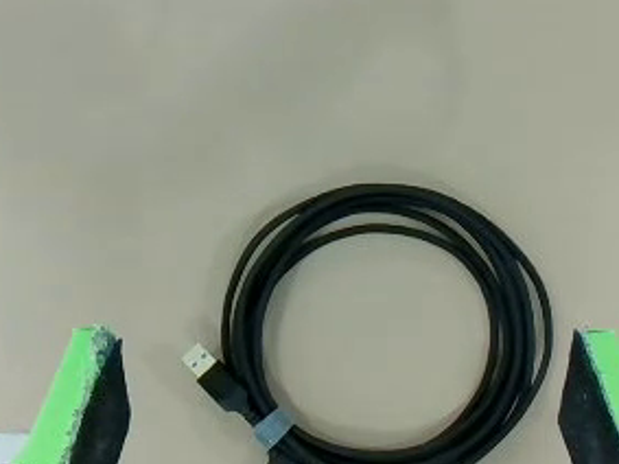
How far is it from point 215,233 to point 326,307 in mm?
66

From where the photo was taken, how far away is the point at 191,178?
0.398 meters

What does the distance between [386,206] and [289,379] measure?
97 millimetres

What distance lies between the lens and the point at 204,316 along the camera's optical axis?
1.269ft

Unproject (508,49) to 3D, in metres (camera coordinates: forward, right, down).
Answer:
(0.411, 0.108, -0.097)

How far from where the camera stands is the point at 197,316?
38.7 cm

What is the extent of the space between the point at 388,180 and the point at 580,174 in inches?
4.05

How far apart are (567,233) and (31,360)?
0.280 meters

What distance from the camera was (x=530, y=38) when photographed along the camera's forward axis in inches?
16.21

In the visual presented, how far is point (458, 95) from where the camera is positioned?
406mm

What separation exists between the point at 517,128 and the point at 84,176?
0.744 ft

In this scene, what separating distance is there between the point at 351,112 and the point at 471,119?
6.3cm

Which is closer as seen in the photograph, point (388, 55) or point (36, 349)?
point (36, 349)

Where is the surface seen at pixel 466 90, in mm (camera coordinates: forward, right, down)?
(407, 83, -73)

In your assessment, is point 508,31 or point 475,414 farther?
point 508,31

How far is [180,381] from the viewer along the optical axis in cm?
38.1

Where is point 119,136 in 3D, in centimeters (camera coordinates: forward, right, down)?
(40.1, -9.9, -4.8)

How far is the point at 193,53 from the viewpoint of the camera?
0.409 meters

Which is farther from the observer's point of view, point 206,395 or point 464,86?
point 464,86

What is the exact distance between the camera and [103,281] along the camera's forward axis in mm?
389

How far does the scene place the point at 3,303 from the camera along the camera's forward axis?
0.386 m
